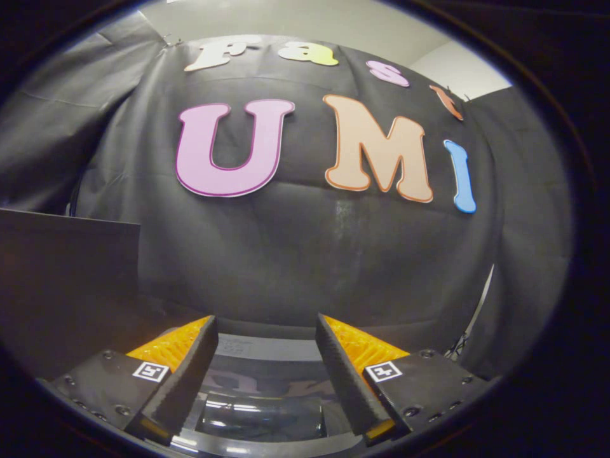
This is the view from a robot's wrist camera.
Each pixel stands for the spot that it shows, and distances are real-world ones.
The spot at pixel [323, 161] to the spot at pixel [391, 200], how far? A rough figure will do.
~16 cm

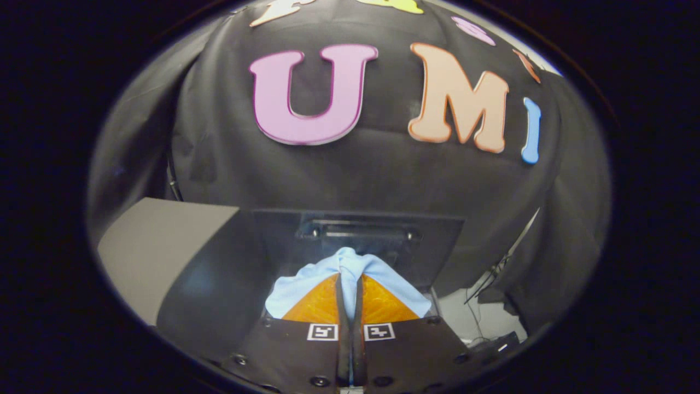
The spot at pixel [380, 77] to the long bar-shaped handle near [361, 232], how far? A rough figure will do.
~37 cm

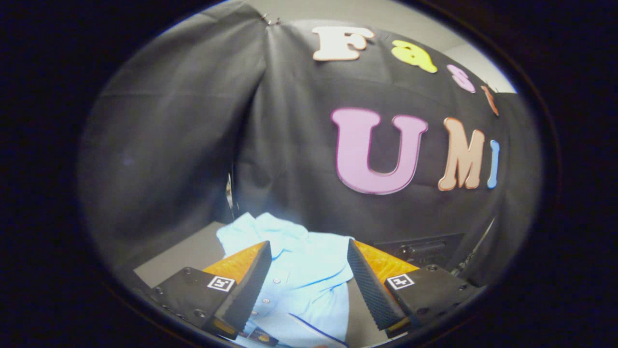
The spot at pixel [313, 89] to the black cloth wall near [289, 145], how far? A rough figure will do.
~24 cm

